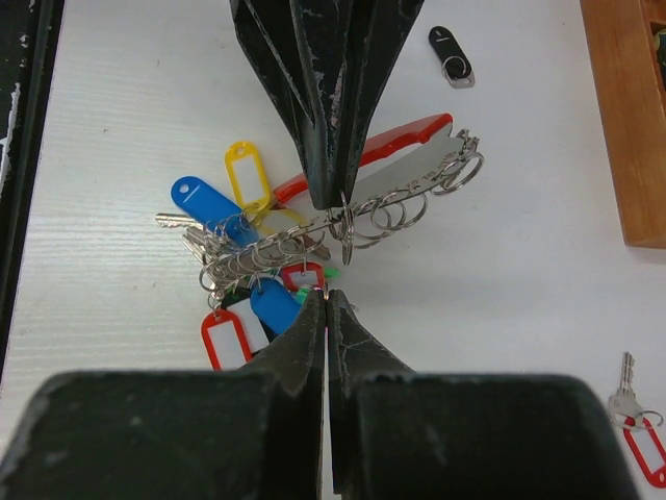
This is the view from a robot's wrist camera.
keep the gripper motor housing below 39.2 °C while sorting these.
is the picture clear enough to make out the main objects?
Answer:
yes, it's fairly evenly lit and the main objects are clear enough to make out.
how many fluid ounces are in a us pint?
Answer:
16 us fluid ounces
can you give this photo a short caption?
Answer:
a gripper's view of a metal strip full of rings, with keys and colourful tags on a pale table.
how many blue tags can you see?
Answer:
there are two blue tags in view.
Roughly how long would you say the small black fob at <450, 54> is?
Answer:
5.4 cm
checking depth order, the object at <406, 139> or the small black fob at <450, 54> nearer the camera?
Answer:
The object at <406, 139>
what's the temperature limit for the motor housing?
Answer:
39.2 °C
